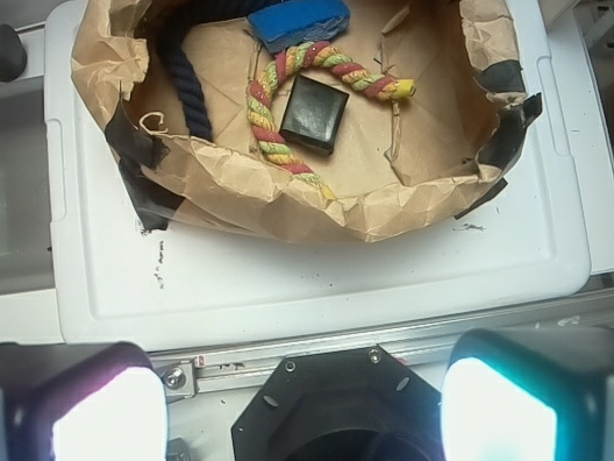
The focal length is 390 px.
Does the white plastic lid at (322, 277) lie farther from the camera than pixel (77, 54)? yes
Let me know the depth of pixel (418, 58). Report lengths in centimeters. 30.7
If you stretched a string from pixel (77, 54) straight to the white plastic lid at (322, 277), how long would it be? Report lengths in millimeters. 212
